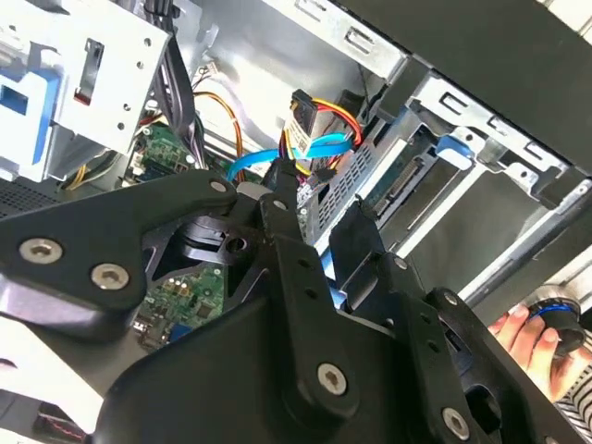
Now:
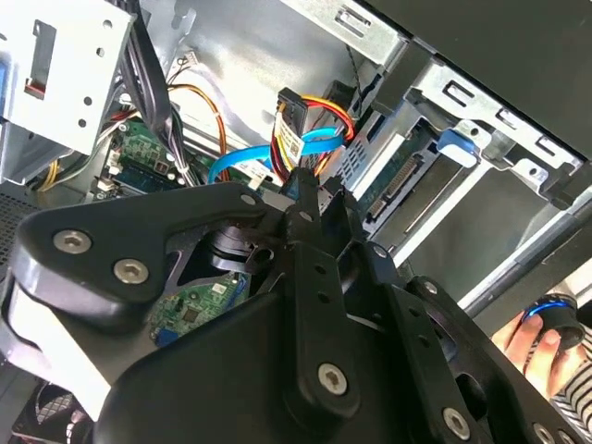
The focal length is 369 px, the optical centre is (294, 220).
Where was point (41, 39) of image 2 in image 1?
[90, 54]
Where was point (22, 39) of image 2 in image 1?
[75, 54]
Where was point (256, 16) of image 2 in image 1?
[273, 29]
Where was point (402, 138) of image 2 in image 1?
[405, 143]
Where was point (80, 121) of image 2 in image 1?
[119, 124]
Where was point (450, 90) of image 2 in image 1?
[446, 100]
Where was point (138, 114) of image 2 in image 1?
[162, 119]
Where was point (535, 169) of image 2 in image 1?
[525, 172]
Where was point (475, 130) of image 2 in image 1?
[470, 136]
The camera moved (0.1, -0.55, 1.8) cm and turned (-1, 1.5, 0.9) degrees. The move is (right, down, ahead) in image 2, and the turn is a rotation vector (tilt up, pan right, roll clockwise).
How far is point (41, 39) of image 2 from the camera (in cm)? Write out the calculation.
Same point in image 1: (90, 54)
Lens distortion: small
Corrected for the turn = (90, 54) rotated by (1, -1.5, -0.9) degrees = (73, 47)
Shift in x = 73 − 41 = 32 px
Pixels from centre = 73 − 294 = -221 px
Depth = (focal length × move right − pixels from centre × move ahead) ÷ shift = (369 × 0.1 − (-221) × 1.8) ÷ 32 = (36.9 − (-397.8)) ÷ 32 = 434.7 ÷ 32 = 13.6 cm
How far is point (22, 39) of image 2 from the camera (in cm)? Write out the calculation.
Same point in image 1: (75, 54)
Lens distortion: small
Corrected for the turn = (75, 54) rotated by (1, -1.5, -0.9) degrees = (57, 47)
Shift in x = 57 − 22 = 35 px
Pixels from centre = 57 − 294 = -237 px
Depth = (focal length × move right − pixels from centre × move ahead) ÷ shift = (369 × 0.1 − (-237) × 1.8) ÷ 35 = (36.9 − (-426.6)) ÷ 35 = 463.5 ÷ 35 = 13.2 cm
